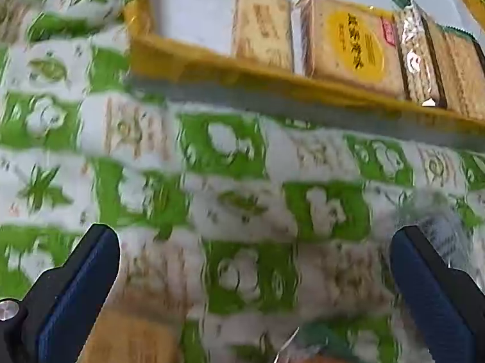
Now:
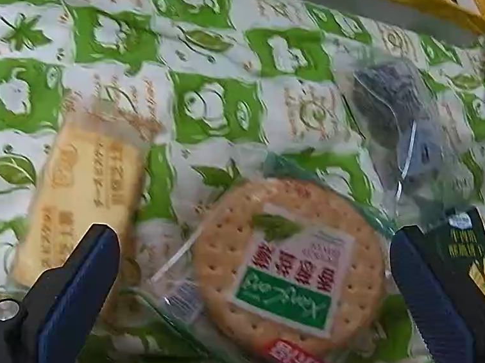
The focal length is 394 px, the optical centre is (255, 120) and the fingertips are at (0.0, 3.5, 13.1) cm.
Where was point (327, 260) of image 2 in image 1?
out of view
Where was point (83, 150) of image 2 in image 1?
[117, 339]
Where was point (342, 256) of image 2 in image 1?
out of view
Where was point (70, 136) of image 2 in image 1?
[103, 324]
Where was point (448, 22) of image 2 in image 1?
out of view
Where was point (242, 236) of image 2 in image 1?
out of view
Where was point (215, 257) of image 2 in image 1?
out of view
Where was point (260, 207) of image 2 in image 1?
out of view
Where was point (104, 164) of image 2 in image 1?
[139, 354]
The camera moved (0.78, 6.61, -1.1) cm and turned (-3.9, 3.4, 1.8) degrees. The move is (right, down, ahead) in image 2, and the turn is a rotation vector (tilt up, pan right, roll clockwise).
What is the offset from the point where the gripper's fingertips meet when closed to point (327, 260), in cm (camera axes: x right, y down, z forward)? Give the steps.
In image 1: out of view, so can't triangulate
Depth ≈ 13.8 cm
Right of the camera ≈ 2.7 cm
Down from the camera ≈ 5.2 cm
From the fingertips = (right, down, depth) − fingertips = (2.7, 5.2, 13.8) − (0.0, 3.5, 13.1) = (2.7, 1.7, 0.7) cm
Would closing now pinch that exact spot? no
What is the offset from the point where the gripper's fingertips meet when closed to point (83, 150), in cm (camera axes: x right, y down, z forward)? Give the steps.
In image 1: (117, 339)
Lens distortion: too large to triangulate
Depth ≈ 14.1 cm
Right of the camera ≈ -6.6 cm
Down from the camera ≈ 1.1 cm
From the fingertips = (right, down, depth) − fingertips = (-6.6, 1.1, 14.1) − (0.0, 3.5, 13.1) = (-6.6, -2.4, 1.0) cm
Would closing now pinch that exact spot? no
